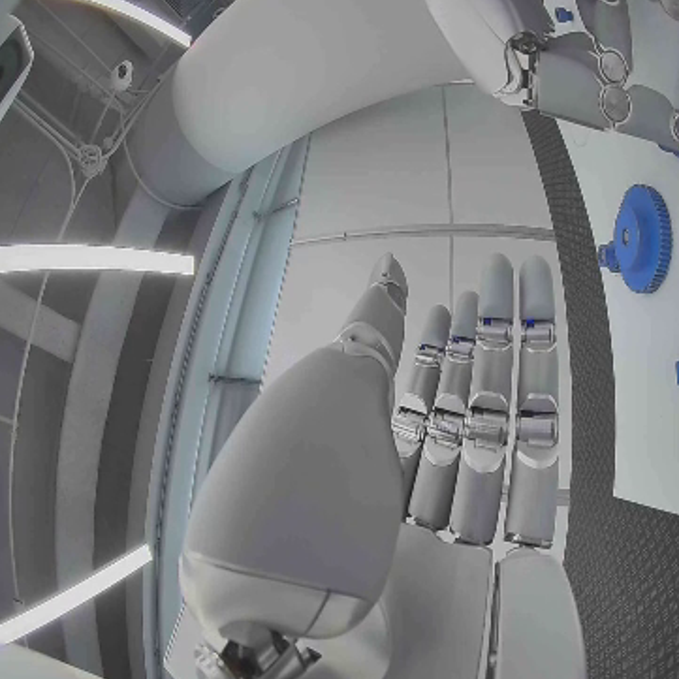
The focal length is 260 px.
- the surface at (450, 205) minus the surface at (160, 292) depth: -78 cm
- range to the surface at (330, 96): 127 cm
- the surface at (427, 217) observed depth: 112 cm
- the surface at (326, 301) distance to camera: 124 cm
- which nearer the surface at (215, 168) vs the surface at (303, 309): The surface at (303, 309)
